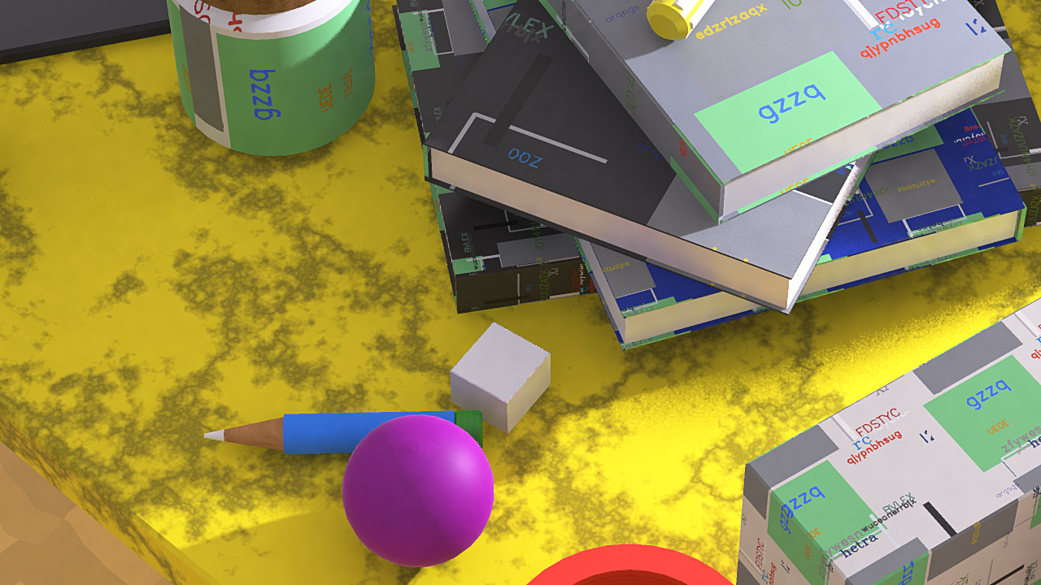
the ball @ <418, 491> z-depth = 1.16 meters.
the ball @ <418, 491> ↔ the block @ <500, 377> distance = 0.08 meters.
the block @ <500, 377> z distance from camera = 1.23 meters.
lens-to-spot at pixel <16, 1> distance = 1.37 meters.
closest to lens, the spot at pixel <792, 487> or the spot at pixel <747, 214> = The spot at pixel <792, 487>.
